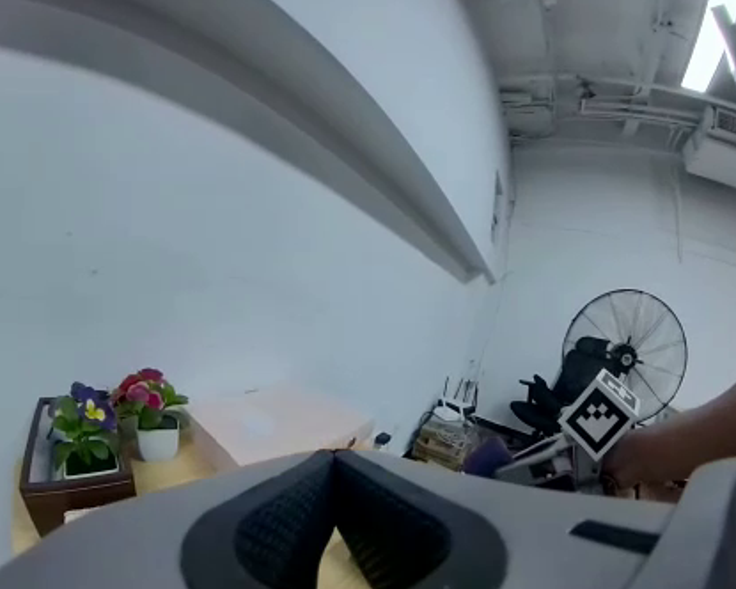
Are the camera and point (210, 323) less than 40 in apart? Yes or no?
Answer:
Yes
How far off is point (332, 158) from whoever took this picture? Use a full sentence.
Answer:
Judging by eye, point (332, 158) is 26.9 in from the camera.
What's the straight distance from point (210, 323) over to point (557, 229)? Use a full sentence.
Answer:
distance from point (210, 323) to point (557, 229) is roughly 118.4 in
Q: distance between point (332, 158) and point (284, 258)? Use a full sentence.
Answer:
Point (332, 158) and point (284, 258) sit about 12.2 in from each other.
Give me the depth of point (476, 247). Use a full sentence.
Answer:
The estimated depth of point (476, 247) from the camera is 61.4 in.
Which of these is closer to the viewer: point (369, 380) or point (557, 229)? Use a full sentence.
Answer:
In the comparison between point (369, 380) and point (557, 229), the closer to the camera is point (369, 380).
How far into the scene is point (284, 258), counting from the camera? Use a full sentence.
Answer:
The estimated depth of point (284, 258) from the camera is 23.3 in.
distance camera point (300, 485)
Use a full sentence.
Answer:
From the lens, point (300, 485) is about 3.0 in away.
